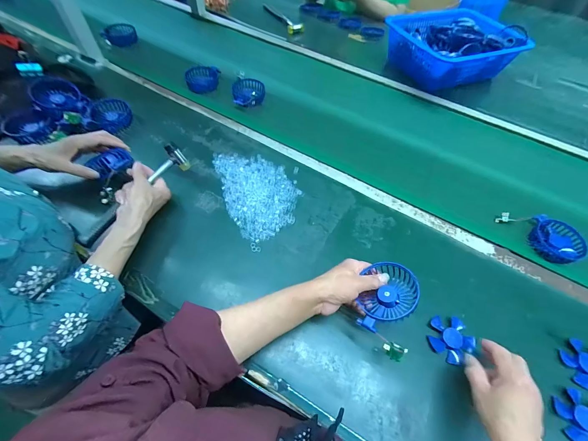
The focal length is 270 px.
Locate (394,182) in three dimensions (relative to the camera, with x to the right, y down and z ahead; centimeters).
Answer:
(31.3, -11.9, 85.8)

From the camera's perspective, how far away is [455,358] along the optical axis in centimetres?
42.7

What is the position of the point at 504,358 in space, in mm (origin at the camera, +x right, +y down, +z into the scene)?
(275, 180, 359)

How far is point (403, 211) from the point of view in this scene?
575 millimetres

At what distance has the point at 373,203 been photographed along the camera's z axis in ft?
1.881

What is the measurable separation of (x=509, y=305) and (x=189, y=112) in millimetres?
789

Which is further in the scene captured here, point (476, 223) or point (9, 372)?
point (476, 223)

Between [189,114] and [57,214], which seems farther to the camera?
[189,114]

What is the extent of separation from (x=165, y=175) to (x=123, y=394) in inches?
15.15

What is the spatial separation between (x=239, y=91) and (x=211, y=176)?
28.1cm

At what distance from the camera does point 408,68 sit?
819mm

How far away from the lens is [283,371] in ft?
1.325

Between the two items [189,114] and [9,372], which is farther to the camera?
[189,114]

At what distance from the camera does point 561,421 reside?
1.290 ft

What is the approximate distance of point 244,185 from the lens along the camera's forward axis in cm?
57.0

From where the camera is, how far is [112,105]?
636 mm

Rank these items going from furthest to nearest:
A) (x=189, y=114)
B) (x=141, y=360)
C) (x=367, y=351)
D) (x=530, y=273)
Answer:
(x=189, y=114)
(x=530, y=273)
(x=367, y=351)
(x=141, y=360)

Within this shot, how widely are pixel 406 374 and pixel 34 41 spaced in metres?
1.215

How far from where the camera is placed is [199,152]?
2.011ft

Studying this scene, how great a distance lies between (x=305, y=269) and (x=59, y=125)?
0.594 meters

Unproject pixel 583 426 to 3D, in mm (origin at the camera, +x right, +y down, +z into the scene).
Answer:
(404, 287, 384)

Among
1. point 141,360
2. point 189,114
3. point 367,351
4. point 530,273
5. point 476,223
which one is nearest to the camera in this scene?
point 141,360

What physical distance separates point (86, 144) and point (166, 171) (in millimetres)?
136
